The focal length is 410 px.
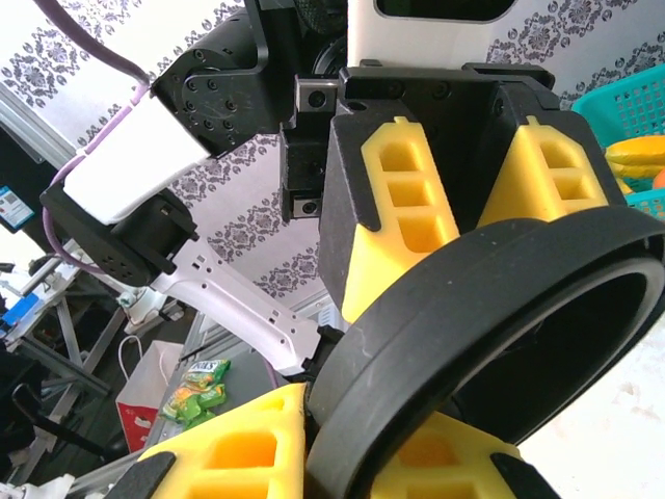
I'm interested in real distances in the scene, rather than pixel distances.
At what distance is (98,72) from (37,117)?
0.488 ft

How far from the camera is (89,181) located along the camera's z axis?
0.339 m

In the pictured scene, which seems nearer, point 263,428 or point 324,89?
point 263,428

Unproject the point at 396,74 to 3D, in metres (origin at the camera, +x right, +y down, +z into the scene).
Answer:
(0.020, -0.056, 0.127)

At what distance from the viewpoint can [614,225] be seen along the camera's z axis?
0.187 ft

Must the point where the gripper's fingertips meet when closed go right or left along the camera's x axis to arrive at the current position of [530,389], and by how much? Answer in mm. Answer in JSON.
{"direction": "right", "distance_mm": 53}

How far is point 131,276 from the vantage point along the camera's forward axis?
40.3cm

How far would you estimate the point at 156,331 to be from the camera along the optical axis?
1.325m

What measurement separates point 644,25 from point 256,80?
0.674 m

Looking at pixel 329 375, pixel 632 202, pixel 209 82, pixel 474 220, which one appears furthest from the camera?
pixel 632 202

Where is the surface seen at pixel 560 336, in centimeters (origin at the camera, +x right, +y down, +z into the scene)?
(6.0, 2.2, 10.6)

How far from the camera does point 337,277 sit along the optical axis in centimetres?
12.5

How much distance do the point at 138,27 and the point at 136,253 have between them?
39.7 centimetres

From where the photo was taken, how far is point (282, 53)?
21.2 cm

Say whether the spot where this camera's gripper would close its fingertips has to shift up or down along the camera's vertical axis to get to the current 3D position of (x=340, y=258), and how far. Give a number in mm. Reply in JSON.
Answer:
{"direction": "up", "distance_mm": 34}

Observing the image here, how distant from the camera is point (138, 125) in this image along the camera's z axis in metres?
0.274

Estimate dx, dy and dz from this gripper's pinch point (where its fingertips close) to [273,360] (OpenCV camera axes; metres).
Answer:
(-0.070, 0.090, 0.390)

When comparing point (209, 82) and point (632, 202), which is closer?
point (209, 82)

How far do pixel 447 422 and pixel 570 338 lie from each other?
51 mm

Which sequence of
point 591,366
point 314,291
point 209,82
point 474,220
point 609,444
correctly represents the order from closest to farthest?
1. point 591,366
2. point 474,220
3. point 209,82
4. point 609,444
5. point 314,291

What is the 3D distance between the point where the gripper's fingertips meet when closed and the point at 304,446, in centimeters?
2.4

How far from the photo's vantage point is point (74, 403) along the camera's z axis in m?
2.765

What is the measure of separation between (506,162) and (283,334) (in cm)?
37.9

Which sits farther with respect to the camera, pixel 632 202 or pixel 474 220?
pixel 632 202

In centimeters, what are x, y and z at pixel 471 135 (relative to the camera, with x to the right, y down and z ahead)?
(5.0, -4.2, 14.6)

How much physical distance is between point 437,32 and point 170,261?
354mm

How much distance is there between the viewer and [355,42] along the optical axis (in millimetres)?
132
